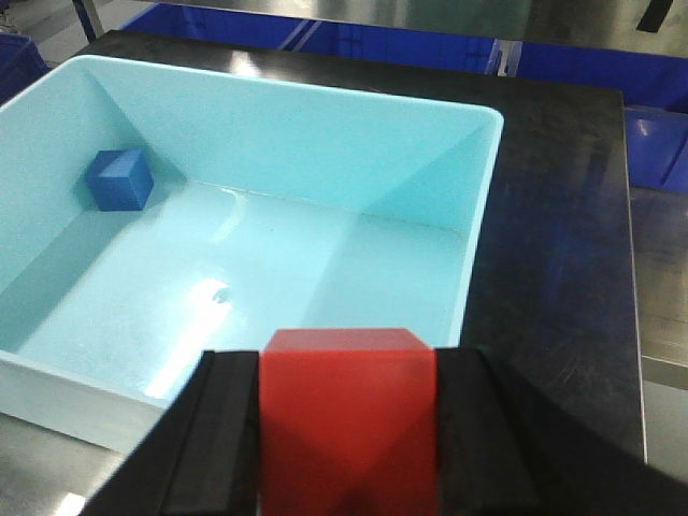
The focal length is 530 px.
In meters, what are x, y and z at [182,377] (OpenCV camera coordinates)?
(-0.100, 0.085, 0.328)

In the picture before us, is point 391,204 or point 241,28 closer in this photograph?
point 391,204

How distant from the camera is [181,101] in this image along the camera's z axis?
40.3cm

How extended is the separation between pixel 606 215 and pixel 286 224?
252mm

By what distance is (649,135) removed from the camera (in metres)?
1.036

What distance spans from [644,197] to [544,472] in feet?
3.906

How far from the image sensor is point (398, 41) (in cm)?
115.0

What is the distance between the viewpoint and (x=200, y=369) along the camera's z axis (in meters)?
0.100

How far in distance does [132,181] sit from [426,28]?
0.334 meters

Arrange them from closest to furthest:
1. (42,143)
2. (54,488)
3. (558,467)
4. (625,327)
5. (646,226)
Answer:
(558,467), (54,488), (625,327), (42,143), (646,226)

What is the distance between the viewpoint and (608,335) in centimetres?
34.4

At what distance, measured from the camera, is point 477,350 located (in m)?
0.106

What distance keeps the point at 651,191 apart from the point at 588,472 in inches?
47.58

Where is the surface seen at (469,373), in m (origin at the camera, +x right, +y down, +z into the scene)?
(0.023, 0.024, 0.097)

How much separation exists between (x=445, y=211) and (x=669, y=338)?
648 millimetres

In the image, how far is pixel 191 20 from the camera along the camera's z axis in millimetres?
1280

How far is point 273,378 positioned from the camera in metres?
0.096

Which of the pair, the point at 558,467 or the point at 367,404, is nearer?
the point at 558,467

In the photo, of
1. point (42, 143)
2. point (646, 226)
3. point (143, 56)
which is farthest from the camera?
point (646, 226)

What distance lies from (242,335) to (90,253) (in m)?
0.145

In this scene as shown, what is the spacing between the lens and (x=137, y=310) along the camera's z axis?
361 millimetres

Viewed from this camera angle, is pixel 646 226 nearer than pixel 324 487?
No

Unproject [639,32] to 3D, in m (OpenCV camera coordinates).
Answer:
(0.269, -0.190, 0.493)
